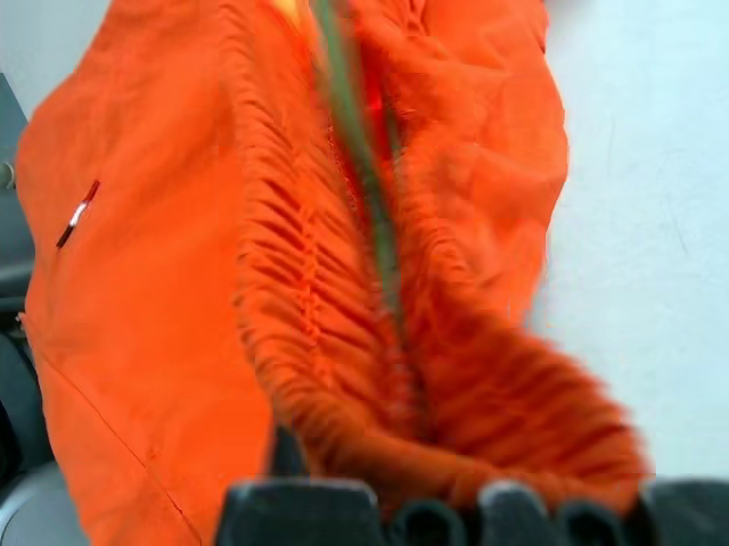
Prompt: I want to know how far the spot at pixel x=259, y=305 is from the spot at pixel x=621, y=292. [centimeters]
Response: I get 19.9 centimeters.

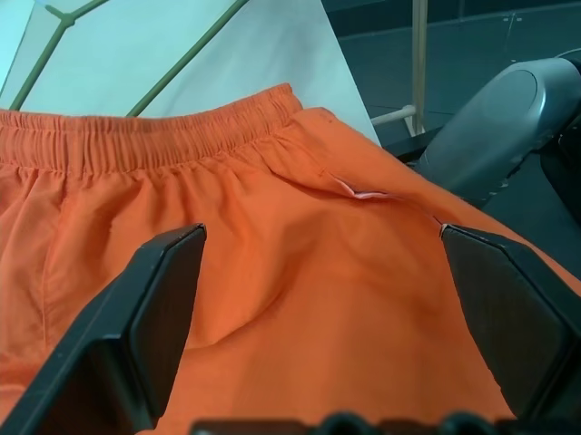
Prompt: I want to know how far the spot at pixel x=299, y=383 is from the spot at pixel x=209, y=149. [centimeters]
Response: I get 14.4 centimeters.

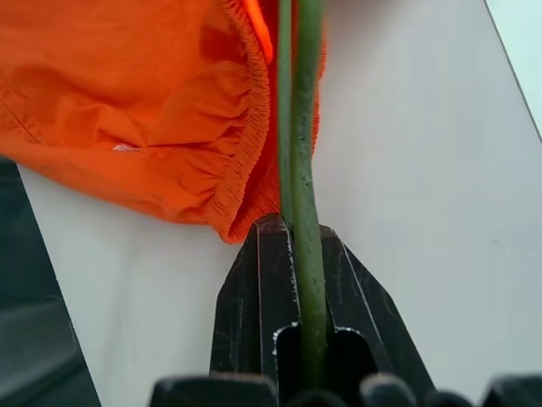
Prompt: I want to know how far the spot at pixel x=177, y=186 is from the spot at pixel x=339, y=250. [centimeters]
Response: I get 10.7 centimeters.

